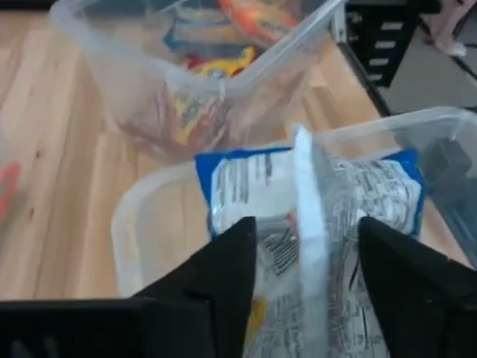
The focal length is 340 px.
Q1. My fingers vs the held packet @ (x=254, y=193): how far apart, left to right (cm)? No need to be exact. Say it as you would aloud.
A1. left: two centimetres

Q2. From the fingertips, how far forward (along the gripper axis) is the held packet @ (x=254, y=193) (cm)? No need to be exact. Say it as you would aloud.
A2. one centimetre

Q3. wrist cam: the held packet @ (x=254, y=193) above or below the jaws' center line, how far
Give it in cm. No need to be exact. Say it as you would aloud.
A3. up: one centimetre

